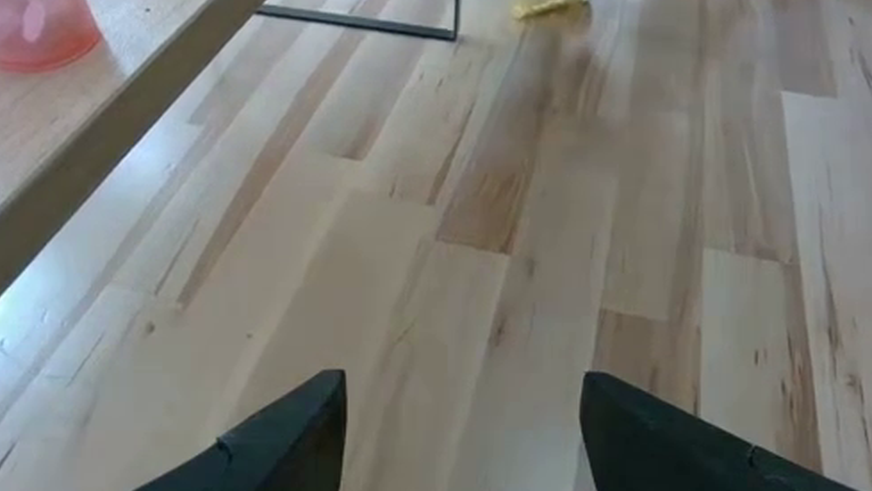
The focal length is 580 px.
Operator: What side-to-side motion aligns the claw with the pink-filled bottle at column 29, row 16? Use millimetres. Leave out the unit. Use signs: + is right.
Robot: -86
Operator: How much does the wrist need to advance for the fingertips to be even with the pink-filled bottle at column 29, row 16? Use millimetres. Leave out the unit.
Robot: 26
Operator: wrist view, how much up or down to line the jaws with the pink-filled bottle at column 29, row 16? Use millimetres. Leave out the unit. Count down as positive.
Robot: -69
